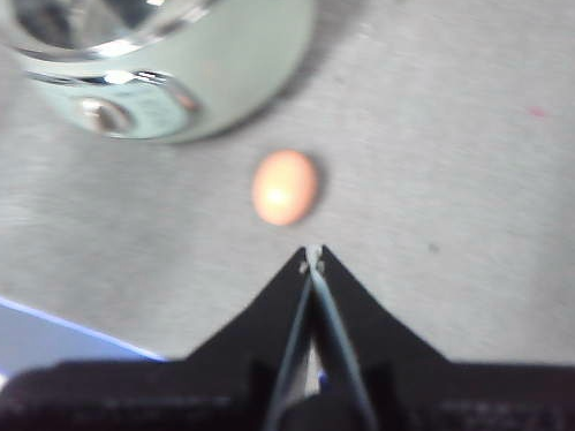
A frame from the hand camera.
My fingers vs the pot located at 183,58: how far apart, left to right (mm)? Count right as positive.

-85

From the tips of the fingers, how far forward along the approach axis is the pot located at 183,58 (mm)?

230

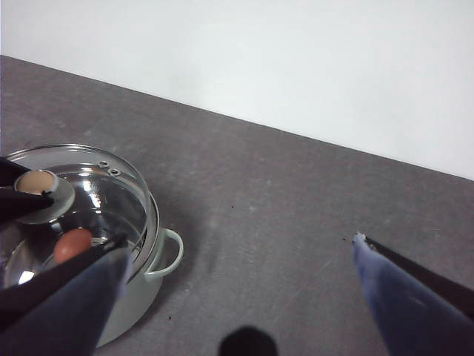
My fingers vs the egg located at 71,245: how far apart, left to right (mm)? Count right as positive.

-213

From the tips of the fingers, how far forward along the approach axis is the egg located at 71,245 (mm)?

245

